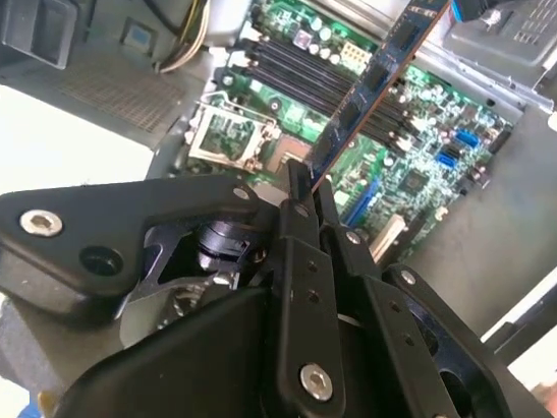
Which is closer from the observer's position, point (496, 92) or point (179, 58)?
point (179, 58)

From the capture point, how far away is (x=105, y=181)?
0.711 feet

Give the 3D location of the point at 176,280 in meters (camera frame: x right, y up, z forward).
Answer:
(-0.025, -0.017, 0.099)

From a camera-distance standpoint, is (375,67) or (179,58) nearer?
(375,67)

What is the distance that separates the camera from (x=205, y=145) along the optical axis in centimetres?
35.6

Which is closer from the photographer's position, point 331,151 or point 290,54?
point 331,151

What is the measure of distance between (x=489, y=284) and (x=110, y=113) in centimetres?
29.2

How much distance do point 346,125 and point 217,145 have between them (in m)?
0.229

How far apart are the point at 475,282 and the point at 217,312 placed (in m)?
0.302

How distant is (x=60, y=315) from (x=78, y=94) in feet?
0.619

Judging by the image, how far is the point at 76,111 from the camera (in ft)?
0.670

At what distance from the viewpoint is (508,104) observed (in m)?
0.341

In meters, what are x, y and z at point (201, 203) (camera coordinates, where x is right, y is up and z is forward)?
(-0.019, 0.001, 0.101)

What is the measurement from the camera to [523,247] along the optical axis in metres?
0.290

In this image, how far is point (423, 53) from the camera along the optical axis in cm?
32.3

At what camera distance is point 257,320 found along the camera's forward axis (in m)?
0.080

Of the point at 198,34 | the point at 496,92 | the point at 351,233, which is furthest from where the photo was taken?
the point at 496,92

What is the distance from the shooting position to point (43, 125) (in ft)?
0.661

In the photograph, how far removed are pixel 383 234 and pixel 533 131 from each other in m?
0.155

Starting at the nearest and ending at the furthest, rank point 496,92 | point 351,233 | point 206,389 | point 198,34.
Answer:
point 206,389
point 351,233
point 198,34
point 496,92

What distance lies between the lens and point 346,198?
382 mm

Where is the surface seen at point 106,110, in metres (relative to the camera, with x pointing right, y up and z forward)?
(-0.094, 0.054, 0.220)

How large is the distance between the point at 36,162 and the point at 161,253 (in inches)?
6.17
